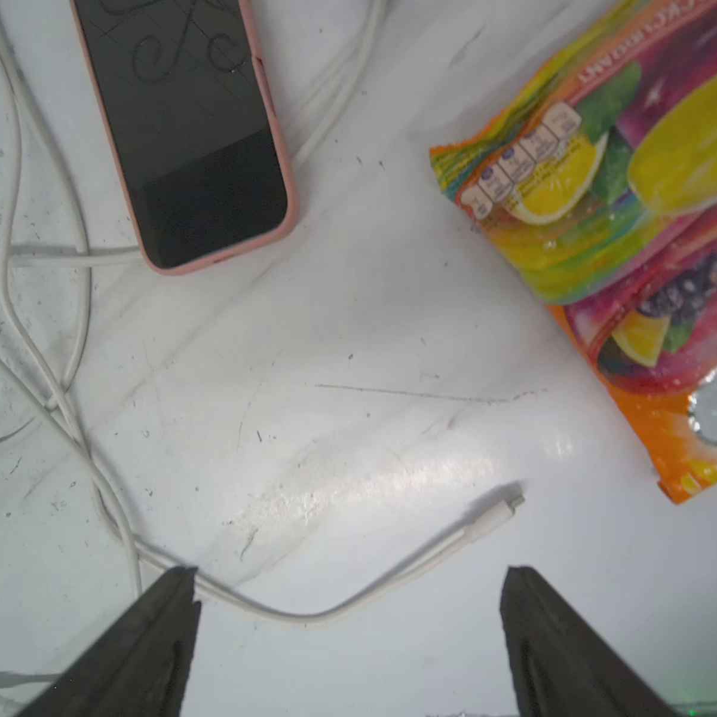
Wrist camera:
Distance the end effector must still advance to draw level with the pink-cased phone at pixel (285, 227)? Approximately 107 millimeters.
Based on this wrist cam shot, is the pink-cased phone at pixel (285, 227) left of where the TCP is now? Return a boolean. true
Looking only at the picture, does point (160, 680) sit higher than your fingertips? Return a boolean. False.
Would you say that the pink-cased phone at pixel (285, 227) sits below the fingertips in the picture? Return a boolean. False.
